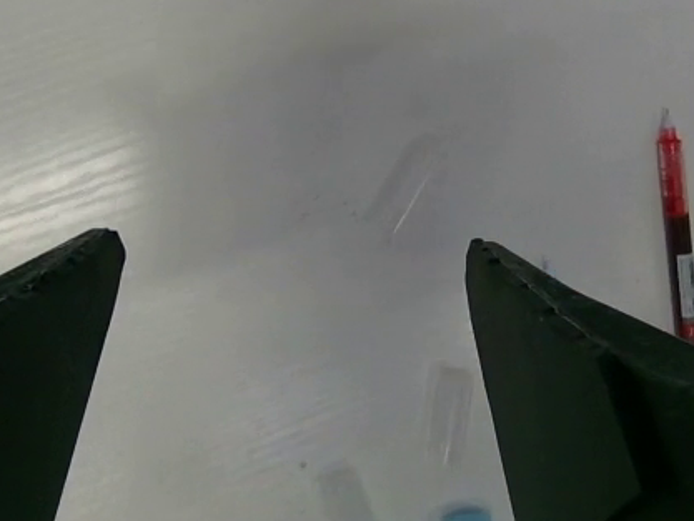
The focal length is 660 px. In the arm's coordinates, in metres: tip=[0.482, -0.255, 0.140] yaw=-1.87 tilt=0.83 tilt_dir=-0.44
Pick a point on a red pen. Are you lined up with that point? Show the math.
Red pen: at (678, 225)
Going straight down, the gripper lands at: (258, 199)
Error right in the picture ≈ 0.187 m
Error up in the picture ≈ -0.012 m
Picture right, in the arm's axes = (cos(yaw), sin(yaw)) = (cos(-1.87), sin(-1.87)) = (-0.295, -0.956)
Picture up, in the arm's axes = (-sin(yaw), cos(yaw)) = (0.956, -0.295)
Move = error right × picture right + error up × picture up = 0.187 × (-0.295, -0.956) + (-0.012) × (0.956, -0.295) = (-0.067, -0.175) m
Goal = tip + move = (0.482, -0.255) + (-0.067, -0.175) = (0.415, -0.430) m
Length of the move = √((-0.067)² + (-0.175)²) = 0.187 m
Lined up (within 0.02 m)? 0.187 ≥ 0.02, so no
